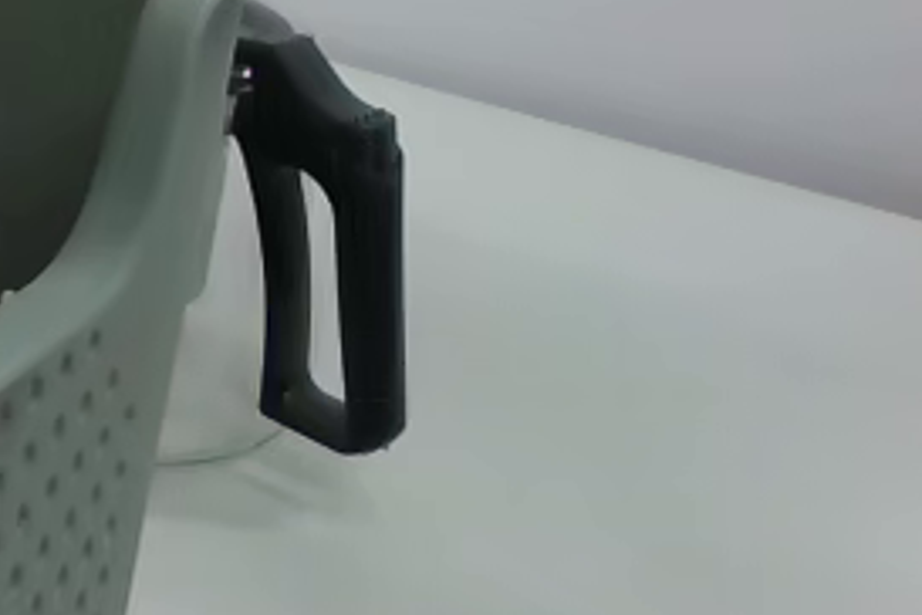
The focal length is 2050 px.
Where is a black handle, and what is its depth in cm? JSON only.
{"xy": [302, 119], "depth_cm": 52.7}
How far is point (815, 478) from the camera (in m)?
0.644
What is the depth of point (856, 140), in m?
0.912
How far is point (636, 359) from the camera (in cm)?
70.4
